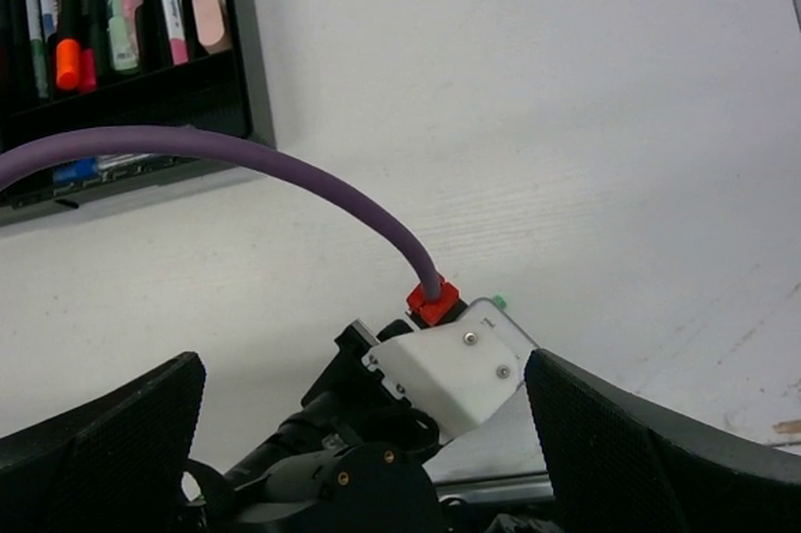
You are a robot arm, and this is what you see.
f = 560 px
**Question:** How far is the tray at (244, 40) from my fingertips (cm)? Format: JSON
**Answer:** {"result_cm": 35.9}

